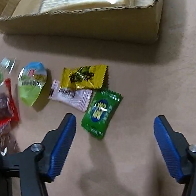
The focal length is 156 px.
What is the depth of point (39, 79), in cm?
15.3
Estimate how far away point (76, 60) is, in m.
0.17
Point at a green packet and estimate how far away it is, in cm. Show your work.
Position in the image: (101, 113)
Edge pixels: (89, 132), (110, 90)
Apparent size = √((110 - 89)² + (132 - 90)²) = 47 px
Physical size ≈ 4.4 cm
Distance = focal length × physical size / apparent size = 156 × 4.4 / 47 = 14.6 cm
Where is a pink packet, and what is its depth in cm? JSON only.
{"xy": [72, 96], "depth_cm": 15.1}
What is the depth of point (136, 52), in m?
0.15
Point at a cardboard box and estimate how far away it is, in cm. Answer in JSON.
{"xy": [82, 24], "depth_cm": 12.6}
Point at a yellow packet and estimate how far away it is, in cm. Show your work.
Position in the image: (85, 75)
Edge pixels: (83, 66), (84, 89)
Apparent size = √((84 - 83)² + (89 - 66)²) = 23 px
Physical size ≈ 2.3 cm
Distance = focal length × physical size / apparent size = 156 × 2.3 / 23 = 15.6 cm
